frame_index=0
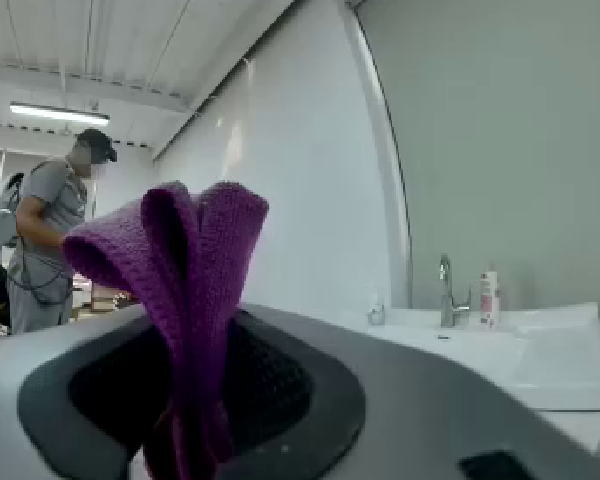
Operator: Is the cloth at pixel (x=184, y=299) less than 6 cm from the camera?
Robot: no
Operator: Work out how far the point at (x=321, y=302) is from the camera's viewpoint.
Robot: The image puts the point at (x=321, y=302) at a depth of 151 cm.
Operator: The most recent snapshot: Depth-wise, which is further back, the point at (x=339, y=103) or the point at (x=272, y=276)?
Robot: Seen from the camera, of the point at (x=339, y=103) and the point at (x=272, y=276) the further one is the point at (x=272, y=276).
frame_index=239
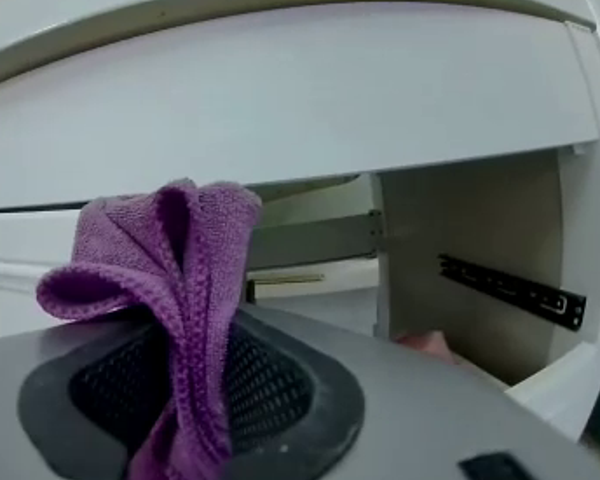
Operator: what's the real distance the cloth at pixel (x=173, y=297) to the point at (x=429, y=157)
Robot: The real-world distance between the cloth at pixel (x=173, y=297) and the point at (x=429, y=157) is approximately 13 cm.
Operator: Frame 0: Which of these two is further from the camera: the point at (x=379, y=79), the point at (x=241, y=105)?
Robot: Comparing the point at (x=379, y=79) with the point at (x=241, y=105), the object at greater depth is the point at (x=241, y=105).
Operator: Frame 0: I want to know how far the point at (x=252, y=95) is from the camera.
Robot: The estimated depth of the point at (x=252, y=95) from the camera is 198 cm.
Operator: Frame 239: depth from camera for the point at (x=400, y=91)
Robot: The point at (x=400, y=91) appears at a camera distance of 12 cm.
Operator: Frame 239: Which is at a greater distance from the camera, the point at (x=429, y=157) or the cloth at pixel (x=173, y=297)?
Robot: Measured from the camera, the farther of the point at (x=429, y=157) and the cloth at pixel (x=173, y=297) is the point at (x=429, y=157).
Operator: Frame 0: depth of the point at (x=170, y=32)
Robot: The point at (x=170, y=32) sits 159 cm from the camera.
